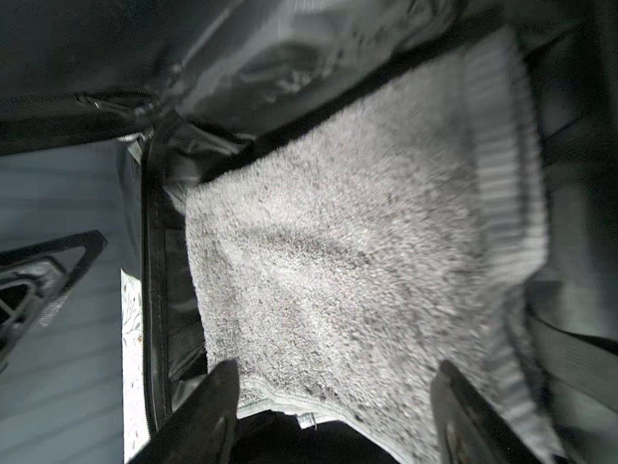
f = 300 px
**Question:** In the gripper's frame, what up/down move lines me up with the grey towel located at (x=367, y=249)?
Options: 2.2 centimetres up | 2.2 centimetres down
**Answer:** 2.2 centimetres down

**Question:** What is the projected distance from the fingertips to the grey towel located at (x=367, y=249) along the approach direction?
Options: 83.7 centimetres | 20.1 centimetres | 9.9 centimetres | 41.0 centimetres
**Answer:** 9.9 centimetres

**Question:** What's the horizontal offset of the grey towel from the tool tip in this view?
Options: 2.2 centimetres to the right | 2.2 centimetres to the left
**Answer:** 2.2 centimetres to the right

